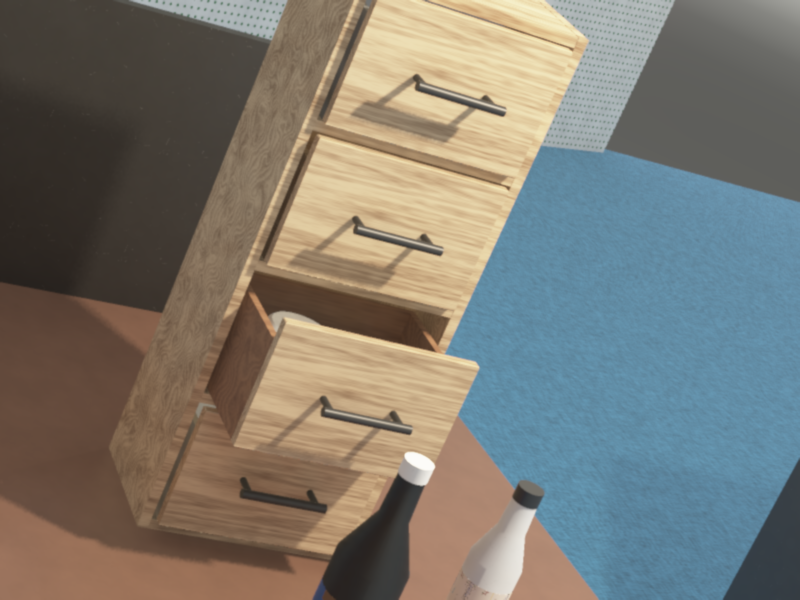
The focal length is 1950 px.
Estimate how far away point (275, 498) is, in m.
2.11
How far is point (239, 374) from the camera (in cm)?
202.0
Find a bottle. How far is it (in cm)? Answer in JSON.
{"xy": [499, 550], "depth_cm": 205.7}
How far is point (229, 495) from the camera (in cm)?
213.4
